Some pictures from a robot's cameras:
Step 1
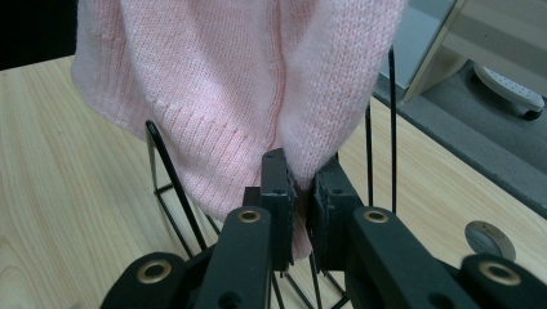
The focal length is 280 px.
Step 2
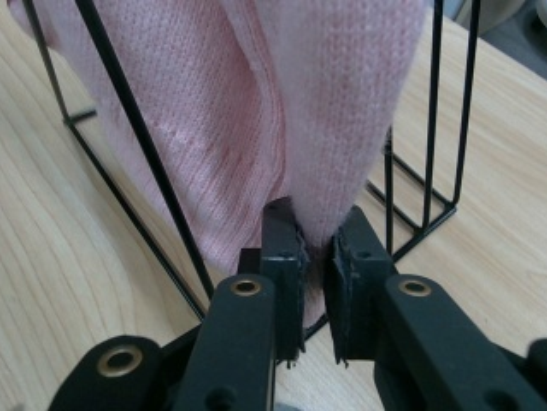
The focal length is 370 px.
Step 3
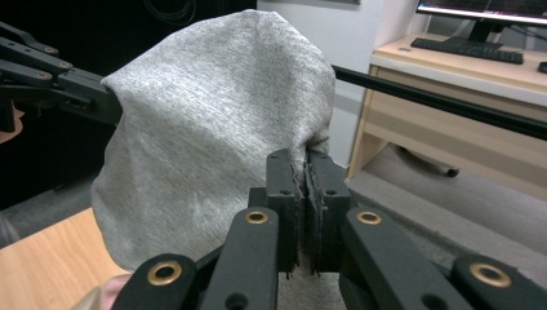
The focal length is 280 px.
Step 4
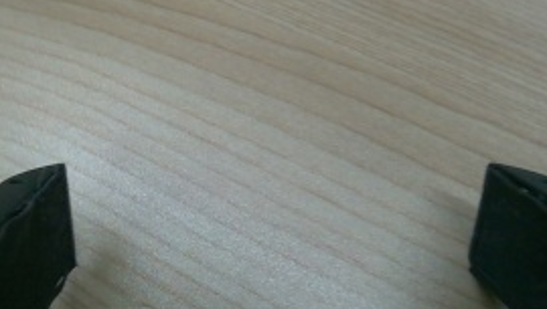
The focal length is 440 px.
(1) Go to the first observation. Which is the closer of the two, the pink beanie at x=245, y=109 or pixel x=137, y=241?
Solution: the pink beanie at x=245, y=109
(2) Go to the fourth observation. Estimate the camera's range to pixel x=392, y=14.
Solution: approximately 0.143 m
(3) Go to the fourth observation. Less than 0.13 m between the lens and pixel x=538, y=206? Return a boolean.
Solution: true
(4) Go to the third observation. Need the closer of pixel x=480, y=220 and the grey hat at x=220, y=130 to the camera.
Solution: the grey hat at x=220, y=130
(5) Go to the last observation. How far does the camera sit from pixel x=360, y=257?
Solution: approximately 0.114 m
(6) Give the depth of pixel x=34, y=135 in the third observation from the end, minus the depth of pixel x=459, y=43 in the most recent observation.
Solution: 0.087 m
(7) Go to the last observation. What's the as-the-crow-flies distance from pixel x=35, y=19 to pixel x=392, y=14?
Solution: approximately 0.118 m
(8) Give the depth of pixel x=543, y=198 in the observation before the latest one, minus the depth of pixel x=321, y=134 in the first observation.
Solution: 0.979 m
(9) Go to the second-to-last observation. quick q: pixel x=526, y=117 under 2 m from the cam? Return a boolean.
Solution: true
